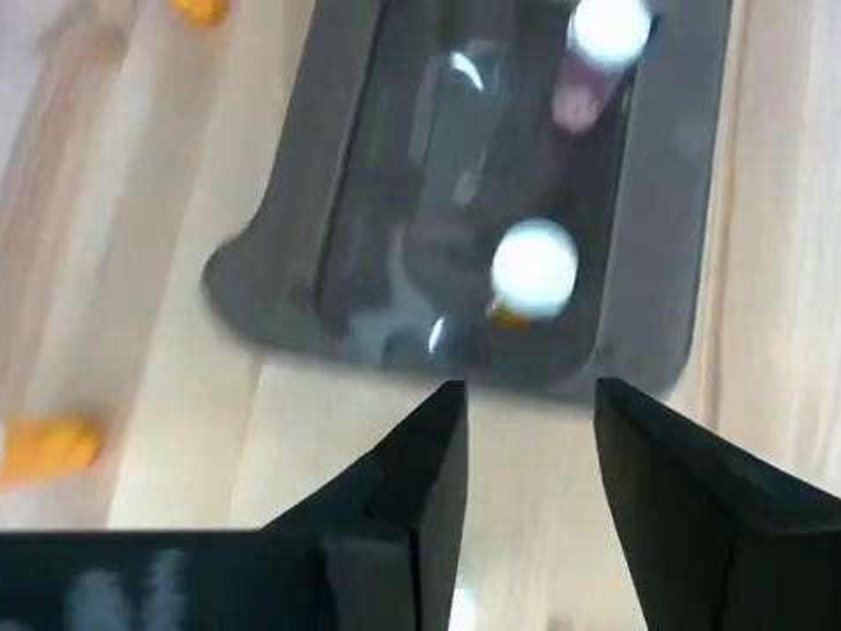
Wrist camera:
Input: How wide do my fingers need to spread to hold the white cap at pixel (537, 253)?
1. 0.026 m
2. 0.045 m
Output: 1
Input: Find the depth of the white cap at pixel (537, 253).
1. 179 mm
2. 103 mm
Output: 1
